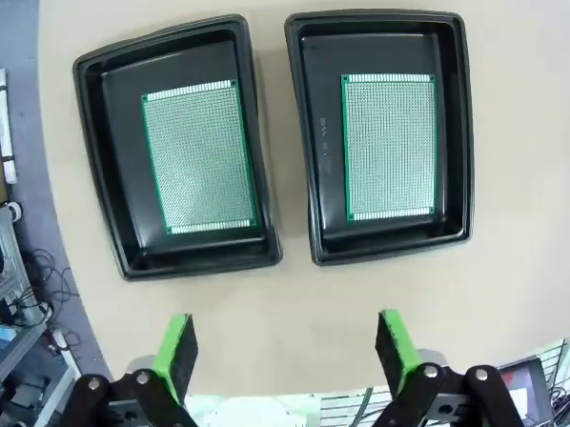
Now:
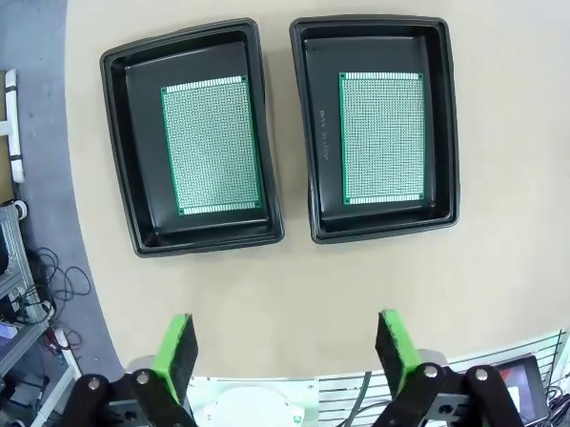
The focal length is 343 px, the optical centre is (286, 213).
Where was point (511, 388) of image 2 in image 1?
[515, 390]
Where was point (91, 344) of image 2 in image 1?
[89, 345]
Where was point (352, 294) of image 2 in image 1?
[355, 314]
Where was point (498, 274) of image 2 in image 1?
[508, 287]
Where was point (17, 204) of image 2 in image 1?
[11, 206]
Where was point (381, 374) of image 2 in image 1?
[383, 383]
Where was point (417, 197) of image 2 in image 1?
[427, 211]
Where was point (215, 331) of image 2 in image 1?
[211, 352]
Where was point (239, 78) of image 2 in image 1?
[228, 83]
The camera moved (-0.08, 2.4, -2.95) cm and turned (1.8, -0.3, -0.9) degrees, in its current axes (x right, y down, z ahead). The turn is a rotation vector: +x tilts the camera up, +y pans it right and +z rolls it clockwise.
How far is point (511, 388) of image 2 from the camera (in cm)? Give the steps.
Same point in image 1: (515, 390)
Lens distortion: too large to triangulate
Depth ~ 51.9 cm
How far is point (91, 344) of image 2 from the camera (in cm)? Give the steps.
Same point in image 1: (89, 345)
Lens distortion: too large to triangulate
Depth ~ 144.0 cm
